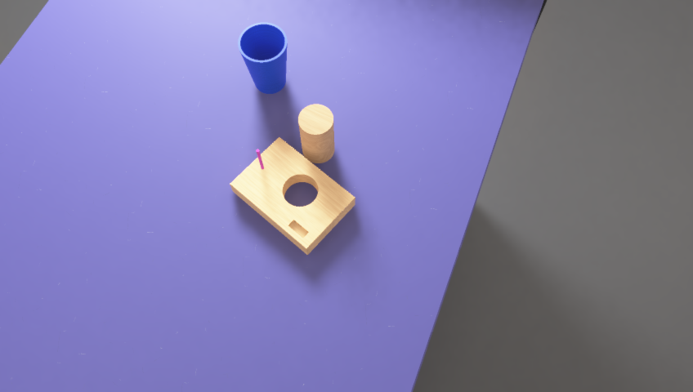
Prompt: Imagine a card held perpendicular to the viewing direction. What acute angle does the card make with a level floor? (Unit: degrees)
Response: 24

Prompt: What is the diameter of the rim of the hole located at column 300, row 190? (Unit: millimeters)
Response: 47

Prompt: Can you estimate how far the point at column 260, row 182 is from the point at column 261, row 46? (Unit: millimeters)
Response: 202

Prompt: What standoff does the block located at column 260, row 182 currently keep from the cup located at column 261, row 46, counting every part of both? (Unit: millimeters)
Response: 84

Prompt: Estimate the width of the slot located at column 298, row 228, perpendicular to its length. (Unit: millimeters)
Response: 11

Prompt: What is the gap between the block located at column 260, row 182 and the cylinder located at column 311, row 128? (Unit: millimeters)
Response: 8

